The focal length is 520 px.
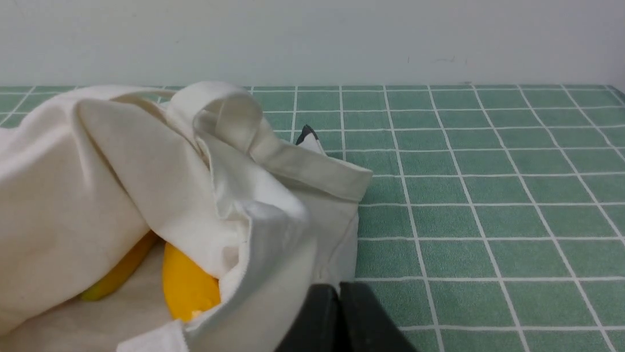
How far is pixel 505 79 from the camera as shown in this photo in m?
0.607

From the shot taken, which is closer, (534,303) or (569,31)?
(534,303)

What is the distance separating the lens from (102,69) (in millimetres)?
601

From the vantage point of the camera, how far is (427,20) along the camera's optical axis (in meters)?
0.552

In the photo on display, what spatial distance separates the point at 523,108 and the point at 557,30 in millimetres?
92

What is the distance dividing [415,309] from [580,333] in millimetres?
101

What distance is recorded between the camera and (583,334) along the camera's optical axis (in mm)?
322

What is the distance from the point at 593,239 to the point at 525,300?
0.302ft

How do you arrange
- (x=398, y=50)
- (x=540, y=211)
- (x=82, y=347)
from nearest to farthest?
(x=82, y=347), (x=540, y=211), (x=398, y=50)

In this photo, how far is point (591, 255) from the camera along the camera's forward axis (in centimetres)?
37.8

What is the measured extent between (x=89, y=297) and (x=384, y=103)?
1.174ft

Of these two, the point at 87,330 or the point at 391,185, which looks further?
the point at 391,185

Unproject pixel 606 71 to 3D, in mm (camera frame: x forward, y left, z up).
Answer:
(599, -336, 119)

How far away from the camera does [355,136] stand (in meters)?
0.510

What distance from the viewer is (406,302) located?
0.340 meters

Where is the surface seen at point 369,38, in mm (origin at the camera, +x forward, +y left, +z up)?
(568, -62, 150)

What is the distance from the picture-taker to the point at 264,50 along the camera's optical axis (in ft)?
1.903
